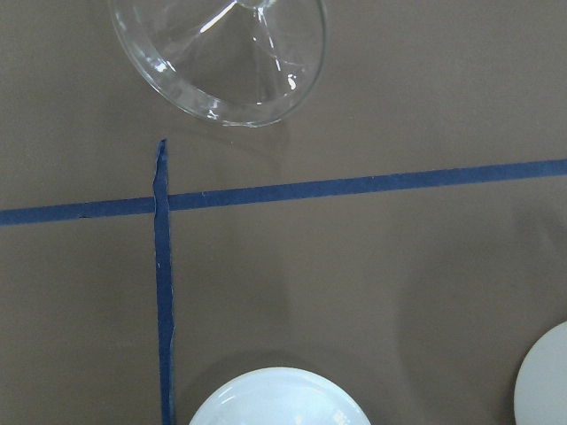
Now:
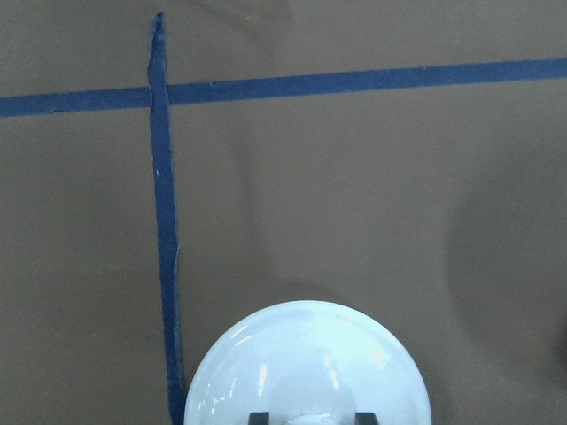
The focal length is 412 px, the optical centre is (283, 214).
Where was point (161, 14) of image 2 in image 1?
[165, 140]
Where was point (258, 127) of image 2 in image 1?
[240, 227]
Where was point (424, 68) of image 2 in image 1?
[373, 177]
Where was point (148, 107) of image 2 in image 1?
[152, 213]
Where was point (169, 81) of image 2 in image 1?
[170, 192]
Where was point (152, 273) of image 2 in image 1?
[153, 349]
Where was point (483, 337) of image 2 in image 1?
[432, 403]
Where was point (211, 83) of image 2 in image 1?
[203, 193]
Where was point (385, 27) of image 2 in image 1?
[340, 146]
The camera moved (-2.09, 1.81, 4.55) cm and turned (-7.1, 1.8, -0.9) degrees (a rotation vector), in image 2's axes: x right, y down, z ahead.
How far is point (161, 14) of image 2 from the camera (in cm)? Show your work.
In image 1: (165, 140)
Lens distortion: small
Without the rotation = (165, 140) rotated by (7.1, -1.8, 0.9) degrees = (149, 83)
Shift in y = 83 - 14 = 69 px
Pixels from centre = 83 - 214 = -131 px
Depth = (focal length × move down - pixels from centre × move ahead) / shift = (412 × 1.81 - (-131) × 4.55) / 69 = (745.72 - (-596.05)) / 69 = 1341.77 / 69 = 19.4 cm
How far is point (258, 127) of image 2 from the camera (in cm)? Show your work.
In image 1: (240, 227)
Lens distortion: small
Without the rotation = (240, 227) rotated by (7.1, -1.8, 0.9) degrees = (227, 175)
Shift in y = 175 - 127 = 48 px
Pixels from centre = 175 - 214 = -39 px
Depth = (focal length × move down - pixels from centre × move ahead) / shift = (412 × 1.81 - (-39) × 4.55) / 48 = (745.72 - (-177.45)) / 48 = 923.17 / 48 = 19.2 cm
